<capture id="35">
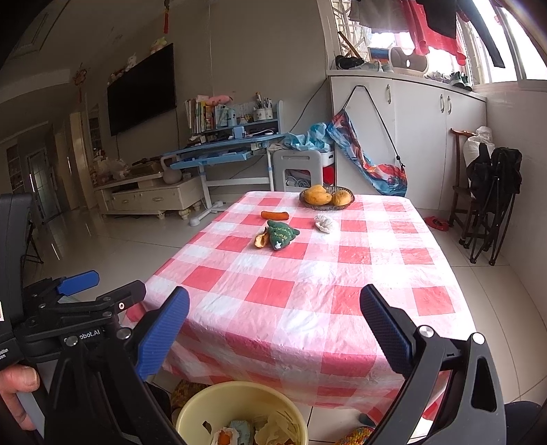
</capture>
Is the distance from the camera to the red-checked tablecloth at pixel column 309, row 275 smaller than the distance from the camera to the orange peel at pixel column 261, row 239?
yes
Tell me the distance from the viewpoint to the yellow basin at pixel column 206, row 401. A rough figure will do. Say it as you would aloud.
two hundred seventy-five millimetres
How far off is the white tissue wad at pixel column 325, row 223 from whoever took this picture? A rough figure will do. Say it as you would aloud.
four hundred twenty-one millimetres
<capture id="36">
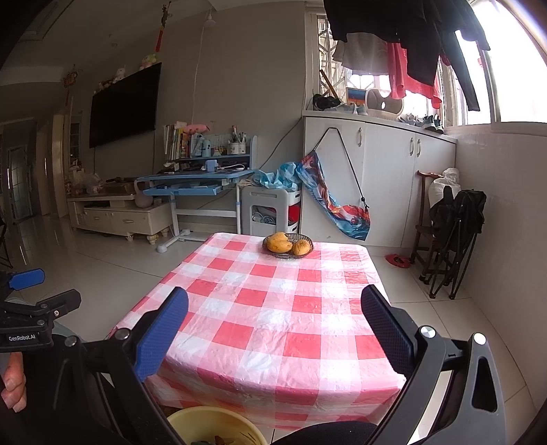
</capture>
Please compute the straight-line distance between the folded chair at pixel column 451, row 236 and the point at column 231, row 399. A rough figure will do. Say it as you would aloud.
one thousand two hundred twenty-three millimetres
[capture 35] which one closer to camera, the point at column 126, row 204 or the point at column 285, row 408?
the point at column 285, row 408
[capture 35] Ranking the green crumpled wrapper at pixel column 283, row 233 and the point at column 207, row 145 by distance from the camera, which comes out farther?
the point at column 207, row 145
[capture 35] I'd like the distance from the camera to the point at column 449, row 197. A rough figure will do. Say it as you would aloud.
one thousand one hundred twenty-one millimetres
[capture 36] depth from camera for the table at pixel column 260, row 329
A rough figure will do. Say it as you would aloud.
three hundred twenty-two millimetres
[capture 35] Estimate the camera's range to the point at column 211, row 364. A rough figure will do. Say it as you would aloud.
three hundred seventeen millimetres
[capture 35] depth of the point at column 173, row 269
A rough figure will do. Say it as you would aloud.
three hundred thirty-eight millimetres
